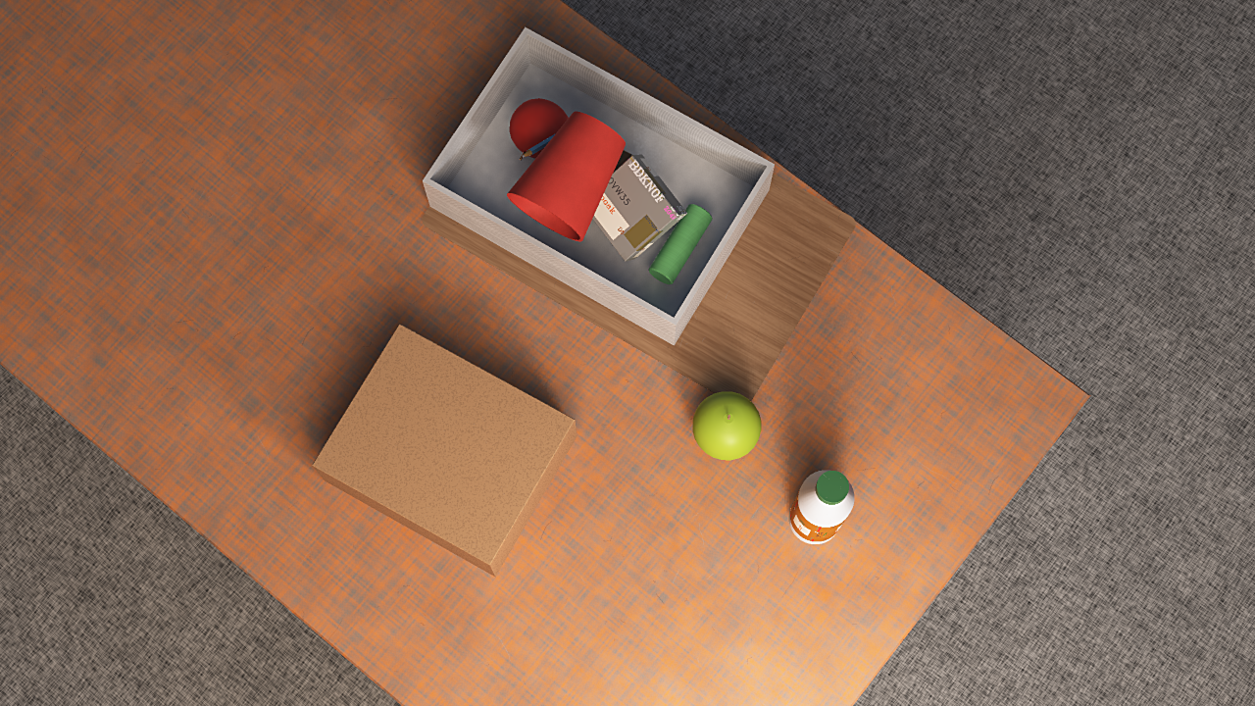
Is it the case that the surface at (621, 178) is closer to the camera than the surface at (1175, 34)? Yes.
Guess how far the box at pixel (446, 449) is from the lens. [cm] 174 cm.
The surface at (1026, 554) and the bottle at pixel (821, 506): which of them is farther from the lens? The surface at (1026, 554).
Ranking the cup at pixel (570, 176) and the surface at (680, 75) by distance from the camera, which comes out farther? The surface at (680, 75).
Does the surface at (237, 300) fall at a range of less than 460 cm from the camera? Yes.
